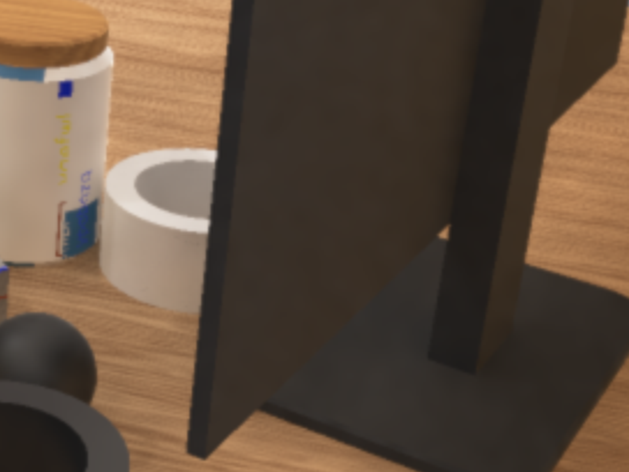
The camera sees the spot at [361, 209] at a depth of 675 millimetres.
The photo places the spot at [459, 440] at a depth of 766 millimetres.
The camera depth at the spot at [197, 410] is 589 millimetres.
